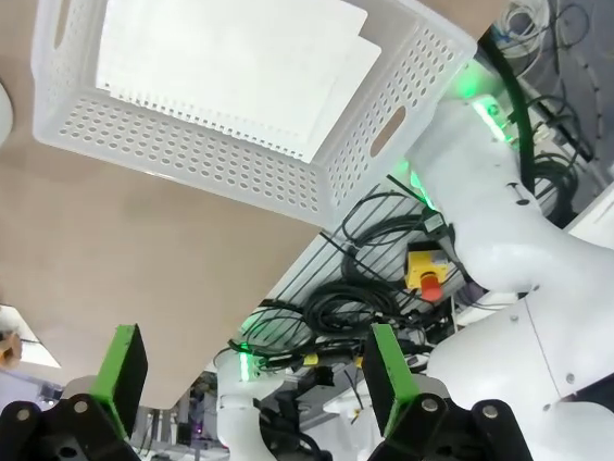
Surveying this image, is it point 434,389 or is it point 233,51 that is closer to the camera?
point 434,389

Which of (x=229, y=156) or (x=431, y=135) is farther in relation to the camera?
(x=431, y=135)

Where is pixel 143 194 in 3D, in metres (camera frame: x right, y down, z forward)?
(-0.185, -0.042, 0.425)

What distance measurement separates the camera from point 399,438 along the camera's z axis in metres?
0.083

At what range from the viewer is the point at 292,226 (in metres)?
0.482

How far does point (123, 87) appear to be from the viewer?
0.322m

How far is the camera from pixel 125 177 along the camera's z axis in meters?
0.404

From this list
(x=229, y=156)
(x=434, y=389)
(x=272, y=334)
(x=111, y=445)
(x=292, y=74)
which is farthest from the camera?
(x=272, y=334)

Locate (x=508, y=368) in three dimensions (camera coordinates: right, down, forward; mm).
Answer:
(183, 123, 311)

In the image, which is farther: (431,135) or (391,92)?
(431,135)

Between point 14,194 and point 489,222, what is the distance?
22.12 inches

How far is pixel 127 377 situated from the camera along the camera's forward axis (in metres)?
0.107

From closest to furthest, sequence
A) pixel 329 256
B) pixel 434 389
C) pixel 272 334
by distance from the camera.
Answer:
pixel 434 389 → pixel 329 256 → pixel 272 334

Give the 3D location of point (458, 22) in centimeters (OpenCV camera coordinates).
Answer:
(13.5, -18.4, 30.0)

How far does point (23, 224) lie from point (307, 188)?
15.29 inches

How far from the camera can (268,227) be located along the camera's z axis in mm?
480

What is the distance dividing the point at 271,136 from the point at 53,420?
0.333 meters

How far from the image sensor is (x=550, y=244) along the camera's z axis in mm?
331

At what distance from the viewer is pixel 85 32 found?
26.4 centimetres

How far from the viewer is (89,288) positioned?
1.811 feet

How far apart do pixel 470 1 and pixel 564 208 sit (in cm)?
58.6

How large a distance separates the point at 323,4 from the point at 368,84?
87mm

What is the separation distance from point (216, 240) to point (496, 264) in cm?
33.2
